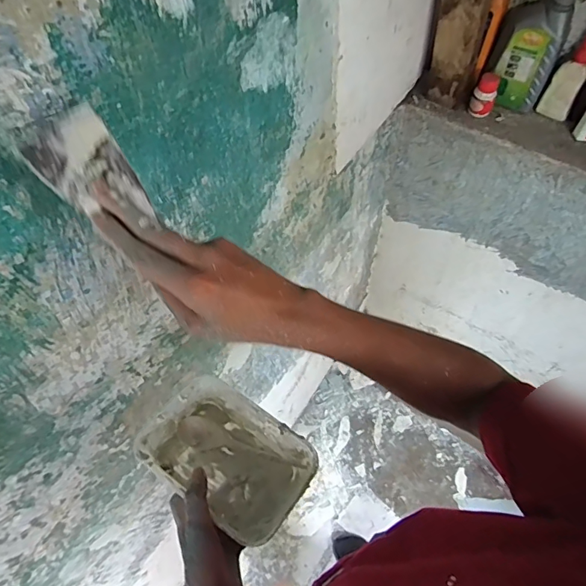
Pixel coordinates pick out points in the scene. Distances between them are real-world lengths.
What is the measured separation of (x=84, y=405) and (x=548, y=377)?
123.2 cm

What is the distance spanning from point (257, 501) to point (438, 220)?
32.47 inches

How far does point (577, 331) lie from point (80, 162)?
3.792ft

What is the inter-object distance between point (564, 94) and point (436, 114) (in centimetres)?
22.4

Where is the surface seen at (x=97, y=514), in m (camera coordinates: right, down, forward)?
(-0.293, 0.332, 0.676)

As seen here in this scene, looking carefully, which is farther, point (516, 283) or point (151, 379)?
point (516, 283)

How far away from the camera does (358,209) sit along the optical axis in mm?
1012

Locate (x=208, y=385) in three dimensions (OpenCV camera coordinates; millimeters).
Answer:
(-98, 108, 524)

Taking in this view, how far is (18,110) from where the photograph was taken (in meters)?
0.306

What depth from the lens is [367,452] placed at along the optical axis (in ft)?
4.924

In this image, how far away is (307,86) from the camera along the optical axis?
0.592 metres

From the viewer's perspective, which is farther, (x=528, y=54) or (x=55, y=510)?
(x=528, y=54)

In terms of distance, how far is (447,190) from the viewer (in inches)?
39.92

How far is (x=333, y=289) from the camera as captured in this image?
113.6 centimetres

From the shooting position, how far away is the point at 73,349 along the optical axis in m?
0.461

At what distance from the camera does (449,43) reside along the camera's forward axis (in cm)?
79.6

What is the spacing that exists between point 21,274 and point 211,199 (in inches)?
9.03

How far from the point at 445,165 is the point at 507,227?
19.6cm

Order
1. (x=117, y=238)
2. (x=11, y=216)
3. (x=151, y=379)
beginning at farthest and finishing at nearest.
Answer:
(x=151, y=379)
(x=11, y=216)
(x=117, y=238)

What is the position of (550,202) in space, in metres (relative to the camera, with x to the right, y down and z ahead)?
(0.505, -0.177, 0.882)

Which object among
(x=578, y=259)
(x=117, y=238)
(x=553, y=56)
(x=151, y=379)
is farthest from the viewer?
(x=578, y=259)

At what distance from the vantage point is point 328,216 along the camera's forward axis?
0.890 metres

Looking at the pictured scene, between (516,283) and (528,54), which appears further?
(516,283)
